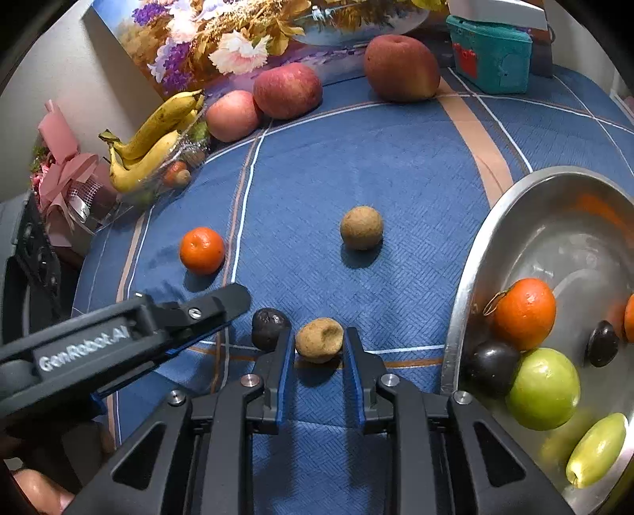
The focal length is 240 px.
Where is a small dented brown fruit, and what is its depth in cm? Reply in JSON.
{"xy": [319, 340], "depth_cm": 11.9}
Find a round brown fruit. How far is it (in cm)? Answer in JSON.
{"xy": [361, 228], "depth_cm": 13.2}
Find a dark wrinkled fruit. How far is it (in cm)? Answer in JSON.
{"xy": [270, 329], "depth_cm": 13.7}
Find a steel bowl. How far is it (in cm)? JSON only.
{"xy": [468, 269], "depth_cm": 9.3}
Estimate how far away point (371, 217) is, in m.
0.131
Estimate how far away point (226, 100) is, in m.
0.221
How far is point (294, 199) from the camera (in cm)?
18.4
